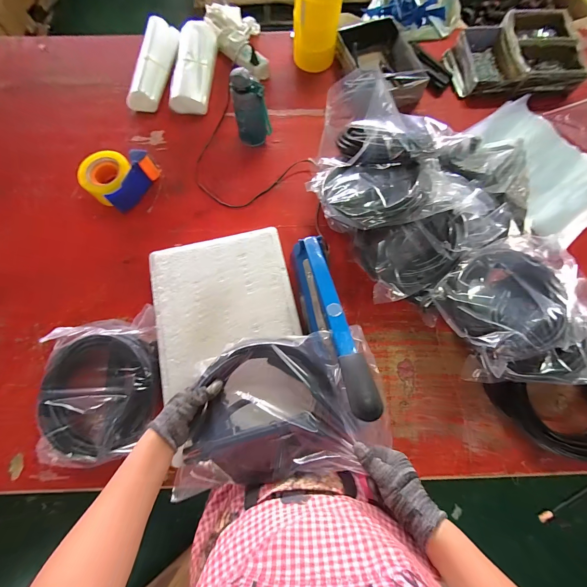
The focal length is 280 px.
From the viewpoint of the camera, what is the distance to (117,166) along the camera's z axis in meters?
0.661

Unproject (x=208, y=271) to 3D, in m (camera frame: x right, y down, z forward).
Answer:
(-0.176, -0.047, 0.589)

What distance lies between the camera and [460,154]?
0.661 meters

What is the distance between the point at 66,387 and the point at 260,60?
0.914 metres

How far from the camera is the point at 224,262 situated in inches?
23.49

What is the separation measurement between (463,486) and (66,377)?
4.519 feet

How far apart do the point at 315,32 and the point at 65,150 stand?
0.694 meters

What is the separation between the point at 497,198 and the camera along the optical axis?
2.047 ft

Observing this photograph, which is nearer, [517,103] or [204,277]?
[204,277]

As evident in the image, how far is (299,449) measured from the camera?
1.426 ft

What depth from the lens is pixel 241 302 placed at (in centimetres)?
57.7

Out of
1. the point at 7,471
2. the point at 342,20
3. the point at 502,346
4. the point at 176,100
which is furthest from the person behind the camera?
the point at 342,20

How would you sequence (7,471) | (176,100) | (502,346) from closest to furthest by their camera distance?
(502,346) → (7,471) → (176,100)

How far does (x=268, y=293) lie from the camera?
0.576m

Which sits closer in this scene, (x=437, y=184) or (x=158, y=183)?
(x=437, y=184)

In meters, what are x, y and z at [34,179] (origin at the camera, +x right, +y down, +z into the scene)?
(-0.604, -0.267, 0.660)

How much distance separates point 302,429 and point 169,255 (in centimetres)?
42.7

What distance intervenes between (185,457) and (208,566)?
0.133 m

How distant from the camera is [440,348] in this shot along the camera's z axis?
0.622 m

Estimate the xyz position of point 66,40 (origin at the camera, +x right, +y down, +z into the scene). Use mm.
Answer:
(-632, -705, 787)

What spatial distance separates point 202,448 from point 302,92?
3.012ft

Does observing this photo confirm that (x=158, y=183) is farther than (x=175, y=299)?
Yes

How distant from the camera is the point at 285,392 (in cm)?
48.6
